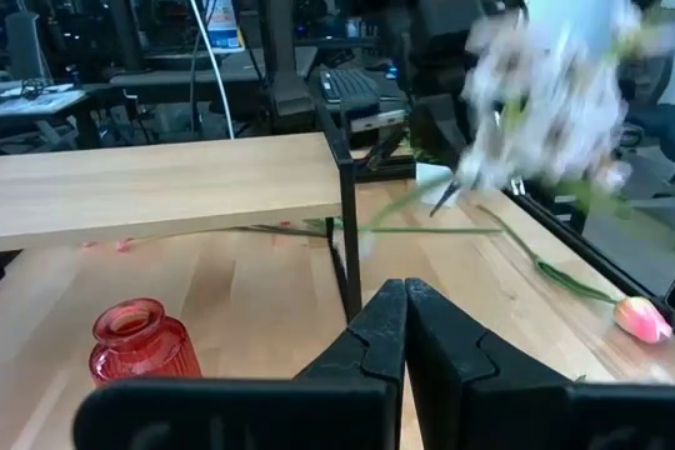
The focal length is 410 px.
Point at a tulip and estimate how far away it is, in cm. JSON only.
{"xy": [638, 316], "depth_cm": 36.6}
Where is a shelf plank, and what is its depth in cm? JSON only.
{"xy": [51, 199], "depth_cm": 32.2}
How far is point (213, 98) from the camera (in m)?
0.959
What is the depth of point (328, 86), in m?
1.066
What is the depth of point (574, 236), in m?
0.538
